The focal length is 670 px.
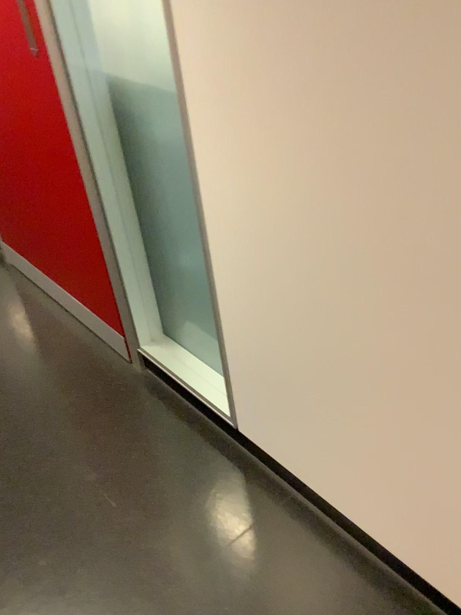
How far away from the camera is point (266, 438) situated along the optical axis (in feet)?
5.12

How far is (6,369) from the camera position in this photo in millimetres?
2119

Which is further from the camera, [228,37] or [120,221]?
[120,221]

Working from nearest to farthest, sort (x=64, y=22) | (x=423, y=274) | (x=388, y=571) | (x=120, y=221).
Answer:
1. (x=423, y=274)
2. (x=388, y=571)
3. (x=64, y=22)
4. (x=120, y=221)

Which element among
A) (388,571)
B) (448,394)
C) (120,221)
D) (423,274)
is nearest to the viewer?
(423,274)

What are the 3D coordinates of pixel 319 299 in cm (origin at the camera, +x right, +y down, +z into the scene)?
(15, -1, 113)

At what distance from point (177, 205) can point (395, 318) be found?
769mm

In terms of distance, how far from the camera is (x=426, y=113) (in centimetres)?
79

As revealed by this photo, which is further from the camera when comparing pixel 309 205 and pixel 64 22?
pixel 64 22

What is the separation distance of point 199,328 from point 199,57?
0.87m

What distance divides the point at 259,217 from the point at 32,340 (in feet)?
4.32

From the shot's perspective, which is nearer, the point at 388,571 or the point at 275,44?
the point at 275,44

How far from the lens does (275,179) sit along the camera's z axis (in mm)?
1084

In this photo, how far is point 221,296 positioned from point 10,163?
3.74 feet

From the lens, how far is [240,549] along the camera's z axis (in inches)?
57.9

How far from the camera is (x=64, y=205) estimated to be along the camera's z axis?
1.94 m

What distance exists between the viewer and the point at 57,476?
67.4 inches

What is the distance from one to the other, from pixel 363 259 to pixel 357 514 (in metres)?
0.63

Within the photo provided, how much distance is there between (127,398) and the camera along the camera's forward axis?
6.36 ft

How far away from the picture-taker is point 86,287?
215cm

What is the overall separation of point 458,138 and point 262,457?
3.43 ft

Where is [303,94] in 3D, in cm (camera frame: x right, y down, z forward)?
(10, -30, 94)

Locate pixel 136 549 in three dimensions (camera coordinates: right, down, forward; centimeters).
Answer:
(-21, 55, 150)
